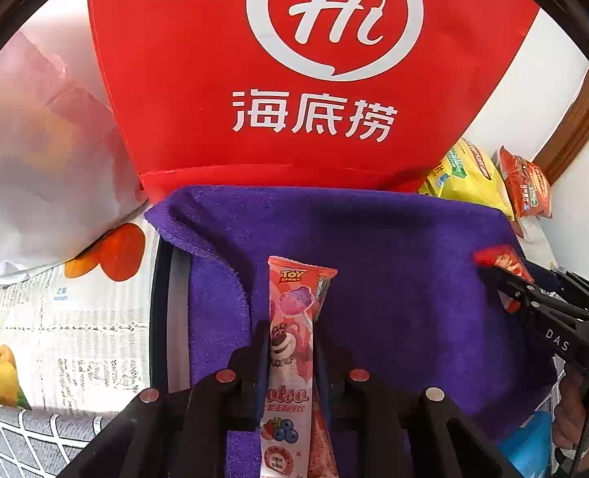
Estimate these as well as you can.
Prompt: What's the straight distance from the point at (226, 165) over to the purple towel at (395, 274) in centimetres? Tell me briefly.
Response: Somewhere around 14.4 centimeters.

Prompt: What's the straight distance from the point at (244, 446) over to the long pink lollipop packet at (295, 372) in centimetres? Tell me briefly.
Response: Somewhere around 6.8 centimeters.

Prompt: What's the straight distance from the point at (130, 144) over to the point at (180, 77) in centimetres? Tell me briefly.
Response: Somewhere around 5.2 centimeters.

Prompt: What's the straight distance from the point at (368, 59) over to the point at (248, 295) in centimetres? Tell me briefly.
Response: Somewhere around 15.3 centimeters.

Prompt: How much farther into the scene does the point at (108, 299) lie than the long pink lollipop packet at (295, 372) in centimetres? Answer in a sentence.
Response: It's 4.4 centimeters farther away.

